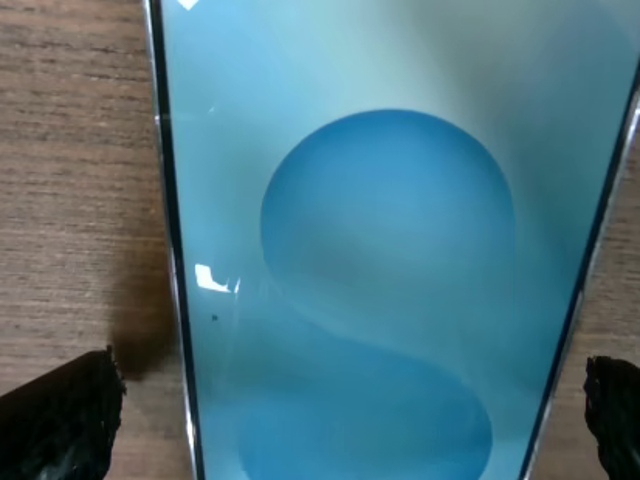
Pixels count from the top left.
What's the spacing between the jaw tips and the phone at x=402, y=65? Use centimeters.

5.9 cm

